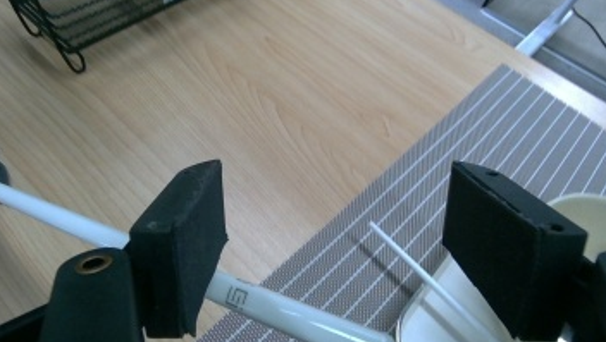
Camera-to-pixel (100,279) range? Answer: 6.0 cm
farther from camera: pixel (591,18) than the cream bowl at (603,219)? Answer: yes
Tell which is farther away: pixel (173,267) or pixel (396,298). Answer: pixel (396,298)
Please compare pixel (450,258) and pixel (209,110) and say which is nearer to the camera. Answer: pixel (450,258)
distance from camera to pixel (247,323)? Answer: 22.4 cm
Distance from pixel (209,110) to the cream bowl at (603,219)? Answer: 28.6 cm
